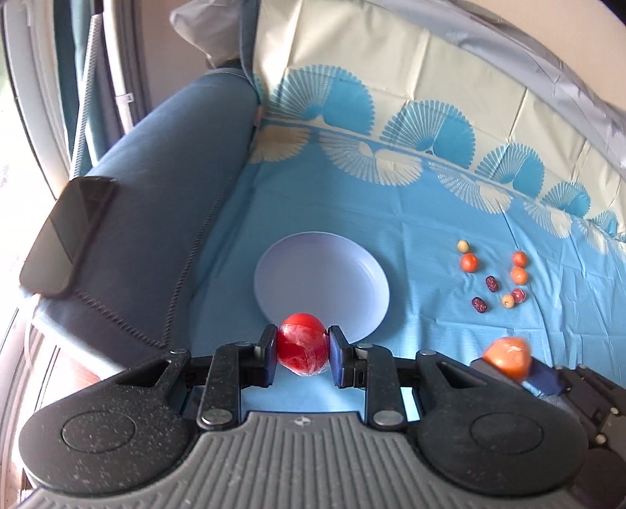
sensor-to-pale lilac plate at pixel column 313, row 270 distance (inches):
17.5
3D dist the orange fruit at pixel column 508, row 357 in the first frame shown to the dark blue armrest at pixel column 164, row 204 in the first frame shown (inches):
15.1
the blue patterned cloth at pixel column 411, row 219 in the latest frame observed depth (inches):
22.0
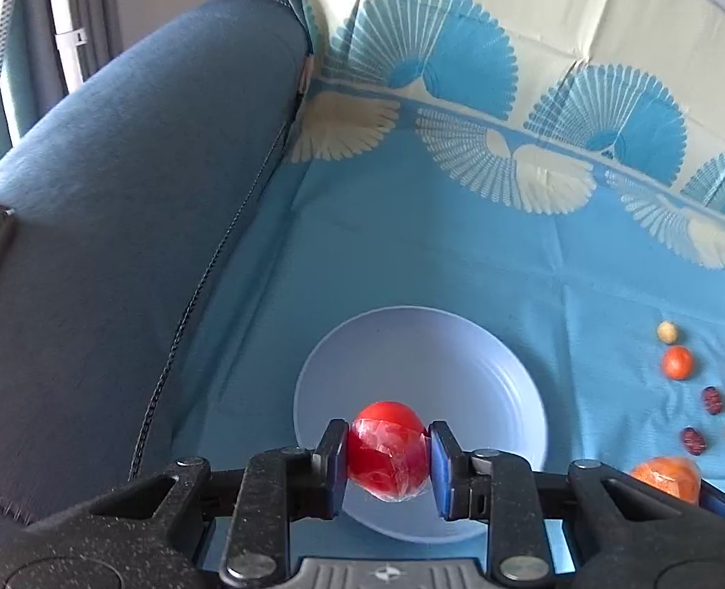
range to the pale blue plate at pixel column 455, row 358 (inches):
15.0
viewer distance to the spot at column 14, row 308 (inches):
7.7
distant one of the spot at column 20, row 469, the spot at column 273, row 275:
spot at column 273, row 275
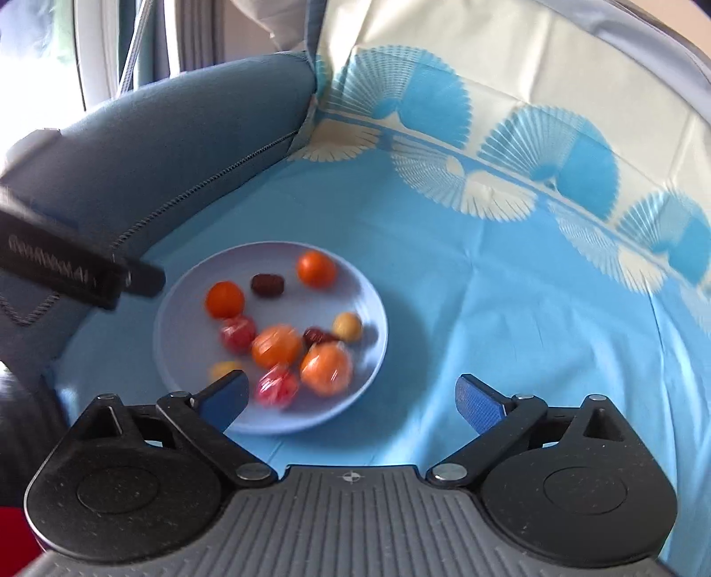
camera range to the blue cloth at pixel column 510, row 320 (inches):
12.7
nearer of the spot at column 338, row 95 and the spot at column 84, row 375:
spot at column 84, row 375
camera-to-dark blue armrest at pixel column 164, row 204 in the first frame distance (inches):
13.0
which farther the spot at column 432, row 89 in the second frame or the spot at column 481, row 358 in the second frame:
spot at column 432, row 89 in the second frame
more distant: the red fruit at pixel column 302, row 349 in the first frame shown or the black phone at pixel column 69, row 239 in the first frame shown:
black phone
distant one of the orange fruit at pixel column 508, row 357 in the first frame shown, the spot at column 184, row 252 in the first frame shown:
spot at column 184, row 252 in the first frame shown
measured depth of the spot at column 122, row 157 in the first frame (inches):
12.8
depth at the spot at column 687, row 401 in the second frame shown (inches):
15.4
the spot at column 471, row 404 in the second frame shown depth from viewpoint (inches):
14.1
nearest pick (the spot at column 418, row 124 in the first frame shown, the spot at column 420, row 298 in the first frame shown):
spot at column 420, row 298 in the first frame shown
